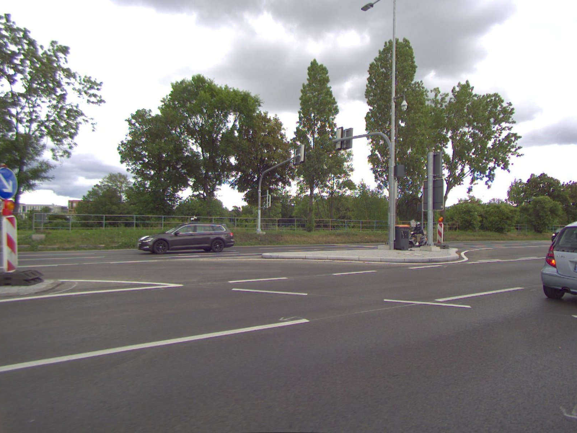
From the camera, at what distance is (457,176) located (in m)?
49.5

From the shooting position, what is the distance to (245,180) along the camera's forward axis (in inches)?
1470

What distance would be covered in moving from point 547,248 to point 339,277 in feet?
14.4

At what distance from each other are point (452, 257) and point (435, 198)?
10.7 ft

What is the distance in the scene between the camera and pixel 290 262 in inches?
457

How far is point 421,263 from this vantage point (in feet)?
38.4

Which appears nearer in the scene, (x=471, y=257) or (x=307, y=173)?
(x=471, y=257)

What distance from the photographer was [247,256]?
46.1 feet

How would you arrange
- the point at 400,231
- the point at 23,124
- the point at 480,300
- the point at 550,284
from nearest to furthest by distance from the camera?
the point at 550,284 → the point at 480,300 → the point at 400,231 → the point at 23,124

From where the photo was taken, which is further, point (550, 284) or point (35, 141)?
point (35, 141)

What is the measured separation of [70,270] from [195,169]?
27.6 meters

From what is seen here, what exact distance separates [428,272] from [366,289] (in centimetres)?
314

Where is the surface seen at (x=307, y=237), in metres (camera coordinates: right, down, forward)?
(1.63, 1.69, 30.28)

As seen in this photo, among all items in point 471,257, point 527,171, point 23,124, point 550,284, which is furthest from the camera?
point 527,171

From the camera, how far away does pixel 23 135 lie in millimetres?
29226

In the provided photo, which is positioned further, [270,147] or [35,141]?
[270,147]

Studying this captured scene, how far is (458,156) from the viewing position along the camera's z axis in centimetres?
4981

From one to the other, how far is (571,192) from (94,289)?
285 feet

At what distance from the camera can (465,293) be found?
284 inches

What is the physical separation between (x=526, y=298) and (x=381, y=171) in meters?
33.5

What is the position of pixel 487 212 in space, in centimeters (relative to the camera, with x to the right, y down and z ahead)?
(2653, -53, 4754)

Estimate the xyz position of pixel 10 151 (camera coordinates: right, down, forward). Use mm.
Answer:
(-20231, -4564, 25816)

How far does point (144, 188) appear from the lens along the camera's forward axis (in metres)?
31.1
